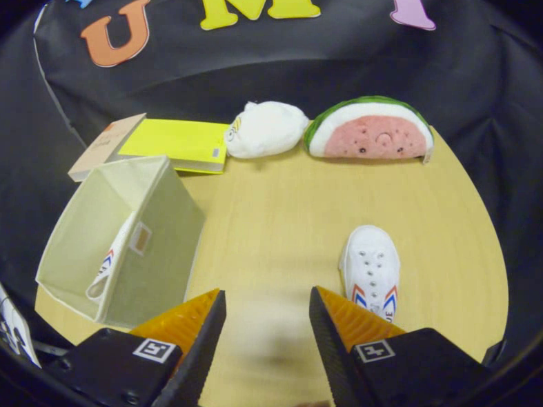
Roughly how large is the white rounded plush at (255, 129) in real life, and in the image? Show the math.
Physical span ≈ 17.5 cm
Edges: (226, 131), (306, 128)
Span in the image = √((306 − 226)² + (131 − 128)²) = 80 px
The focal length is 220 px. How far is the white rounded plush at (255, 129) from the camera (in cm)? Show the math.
Distance = focal length × physical span ÷ span in the image = 220 × 17.5 ÷ 80 = 48.1 cm
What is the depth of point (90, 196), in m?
0.315
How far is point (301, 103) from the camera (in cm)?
65.2
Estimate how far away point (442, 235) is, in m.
0.317
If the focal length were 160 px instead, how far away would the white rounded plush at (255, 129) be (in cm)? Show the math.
Distance = focal length × physical span ÷ span in the image = 160 × 17.5 ÷ 80 = 35.0 cm
